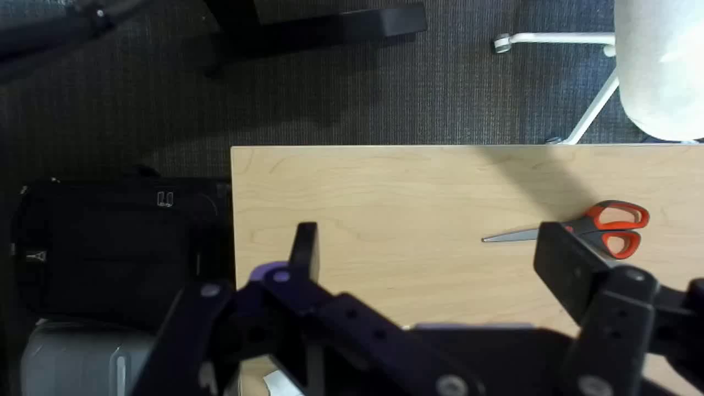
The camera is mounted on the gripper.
1. Which sits in front relative to the camera, the point at x=223, y=288 or the black suitcase seen at x=121, y=247?
the point at x=223, y=288
2. Which sits in front relative to the camera, the chair seen at x=660, y=72 or the point at x=436, y=373?
the point at x=436, y=373
3. Which sits in front relative to the camera, the point at x=83, y=302 or the point at x=278, y=134?
the point at x=83, y=302
